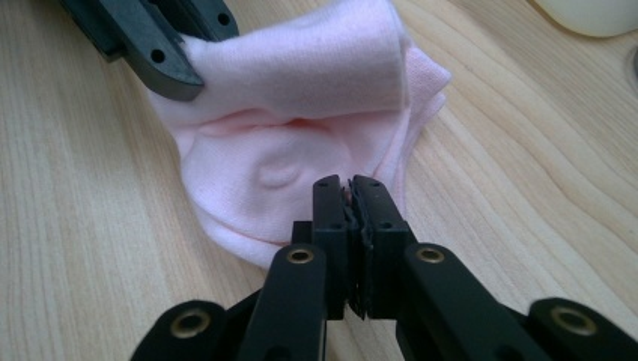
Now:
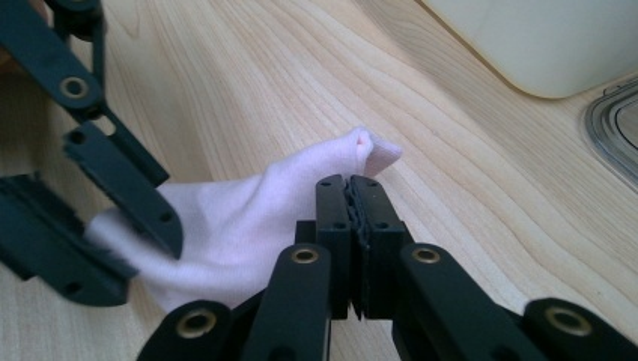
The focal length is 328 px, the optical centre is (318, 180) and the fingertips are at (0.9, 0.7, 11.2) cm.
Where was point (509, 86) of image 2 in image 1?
[552, 23]
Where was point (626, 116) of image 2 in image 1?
out of view
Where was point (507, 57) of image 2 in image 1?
out of view
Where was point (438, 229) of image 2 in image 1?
[469, 163]
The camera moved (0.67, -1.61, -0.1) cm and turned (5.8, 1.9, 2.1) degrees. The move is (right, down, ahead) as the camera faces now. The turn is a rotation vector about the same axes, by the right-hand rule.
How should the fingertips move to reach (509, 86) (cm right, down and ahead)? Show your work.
In image 1: (552, 23)
Lens distortion: small
Without the rotation = (552, 23) rotated by (-5.8, -1.9, -2.1) degrees = (522, 57)
Parallax in y = 57 - 86 = -29 px
Pixels from centre = 57 - 180 = -123 px
Depth = (focal length · move down - pixels from centre · move ahead) / parallax = (328 · (-1.61) - (-123) · (-0.1)) / (-29) = (-528.08 - 12.3) / (-29) = -540.38 / (-29) = 18.6 cm
Right of the camera = (x - centre x) · depth / focal length = (509 - 318) · 18.6 / 328 = 10.8 cm
Down from the camera = (y - centre y) · depth / focal length = (86 - 180) · 18.6 / 328 = -5.3 cm
Offset = (right, down, depth) - fingertips = (10.8, -5.3, 18.6) - (0.9, 0.7, 11.2) = (9.9, -6.0, 7.4) cm
Is that point where the fingertips would close? no
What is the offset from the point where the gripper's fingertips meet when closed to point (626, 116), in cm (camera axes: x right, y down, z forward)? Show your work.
In image 1: out of view, so can't triangulate
Depth by eye ≈ 17.1 cm
Right of the camera ≈ 16.2 cm
Down from the camera ≈ -3.4 cm
Offset = (right, down, depth) - fingertips = (16.2, -3.4, 17.1) - (0.9, 0.7, 11.2) = (15.3, -4.1, 5.9) cm
Is that point where the fingertips would close? no
